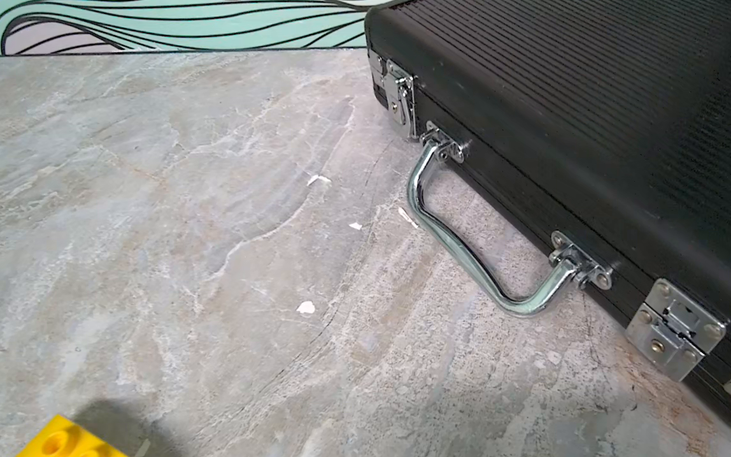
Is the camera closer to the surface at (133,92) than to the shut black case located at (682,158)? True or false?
False
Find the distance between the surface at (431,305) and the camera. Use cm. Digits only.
21.7
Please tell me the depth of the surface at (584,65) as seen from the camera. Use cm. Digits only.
22.8
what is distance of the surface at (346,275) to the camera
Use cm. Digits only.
23.8
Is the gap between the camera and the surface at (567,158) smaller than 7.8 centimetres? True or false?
False
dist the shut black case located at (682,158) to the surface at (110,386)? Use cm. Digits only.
27.5
